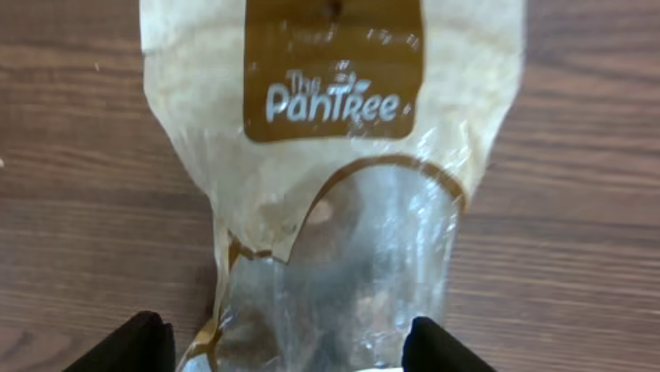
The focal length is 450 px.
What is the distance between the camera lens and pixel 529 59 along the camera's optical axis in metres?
0.20

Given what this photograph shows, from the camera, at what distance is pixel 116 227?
0.741 ft

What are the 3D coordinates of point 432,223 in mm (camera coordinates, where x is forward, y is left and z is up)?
(202, -44, -16)

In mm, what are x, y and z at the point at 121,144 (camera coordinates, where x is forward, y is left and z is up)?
(212, 102, 20)

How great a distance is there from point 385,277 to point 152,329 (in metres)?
0.13

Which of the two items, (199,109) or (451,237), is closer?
(199,109)

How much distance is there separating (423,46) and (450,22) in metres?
0.02

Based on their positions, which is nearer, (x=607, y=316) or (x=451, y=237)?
(x=451, y=237)

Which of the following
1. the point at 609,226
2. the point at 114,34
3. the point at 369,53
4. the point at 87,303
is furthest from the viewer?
the point at 87,303

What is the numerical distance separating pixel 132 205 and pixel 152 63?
0.264ft

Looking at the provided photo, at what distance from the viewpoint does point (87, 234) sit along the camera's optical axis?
22.7 centimetres

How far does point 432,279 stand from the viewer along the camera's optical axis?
20.8 cm

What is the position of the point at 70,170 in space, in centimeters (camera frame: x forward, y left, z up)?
(21.7, 13.2, 0.8)

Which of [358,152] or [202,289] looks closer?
[358,152]

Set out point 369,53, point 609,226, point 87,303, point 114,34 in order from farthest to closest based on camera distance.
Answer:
point 87,303 > point 609,226 > point 114,34 > point 369,53

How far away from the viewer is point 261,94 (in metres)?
0.17

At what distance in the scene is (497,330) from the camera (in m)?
0.24

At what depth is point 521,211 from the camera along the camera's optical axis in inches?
8.59

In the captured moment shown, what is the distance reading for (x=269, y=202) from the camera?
0.18 metres

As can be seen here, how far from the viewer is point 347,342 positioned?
202 millimetres

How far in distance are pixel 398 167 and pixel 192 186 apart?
0.10 meters

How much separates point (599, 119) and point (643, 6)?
4.6 centimetres

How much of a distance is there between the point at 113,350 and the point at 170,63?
0.13 meters
